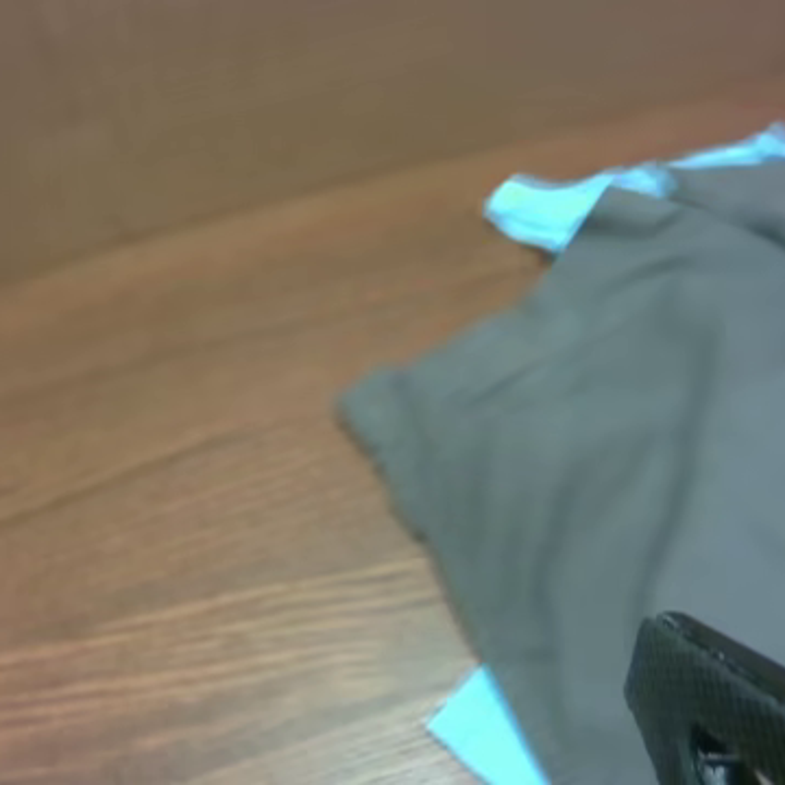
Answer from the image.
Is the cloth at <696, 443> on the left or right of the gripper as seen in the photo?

right

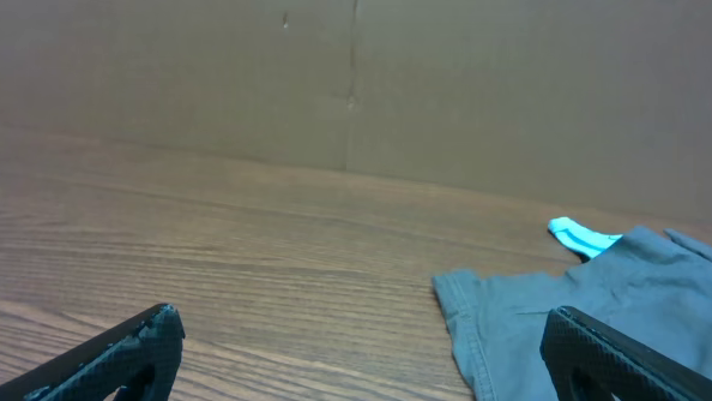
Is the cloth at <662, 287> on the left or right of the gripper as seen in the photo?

right

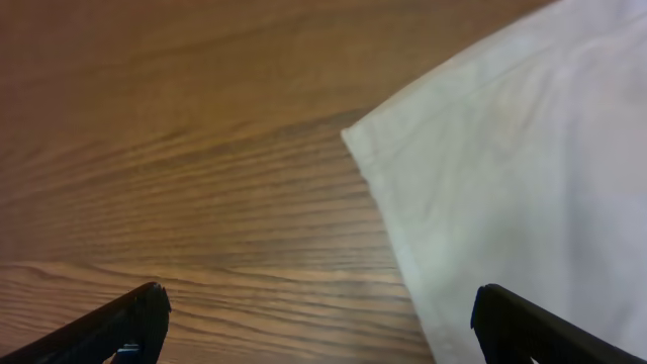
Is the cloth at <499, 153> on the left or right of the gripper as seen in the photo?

right

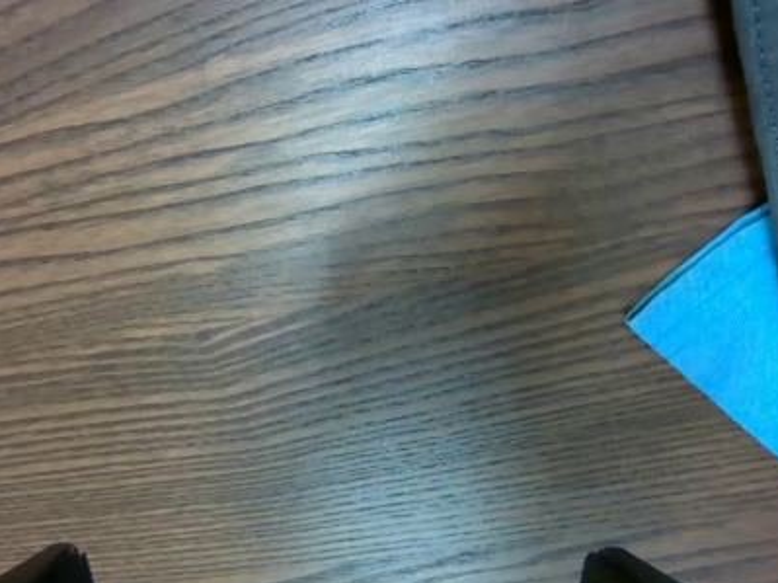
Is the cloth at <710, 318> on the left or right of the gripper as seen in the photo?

right

